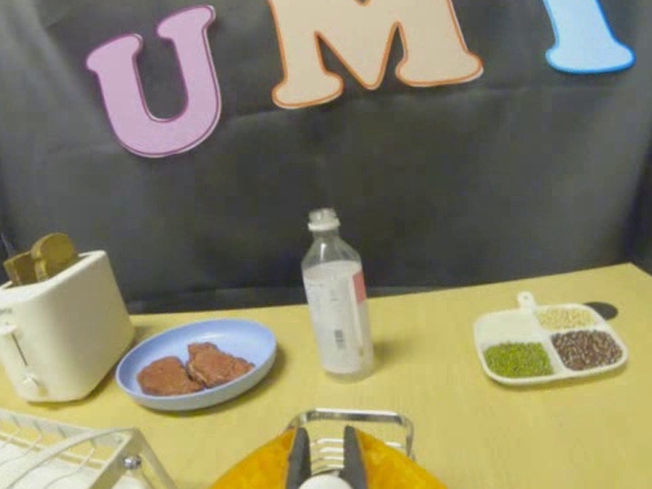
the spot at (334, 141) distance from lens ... 27.4 in
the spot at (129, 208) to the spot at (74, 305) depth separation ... 12.6 in
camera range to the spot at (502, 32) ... 23.4 in
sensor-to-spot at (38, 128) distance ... 30.5 in
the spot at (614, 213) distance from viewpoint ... 24.1 in
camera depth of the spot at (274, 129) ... 27.8 in
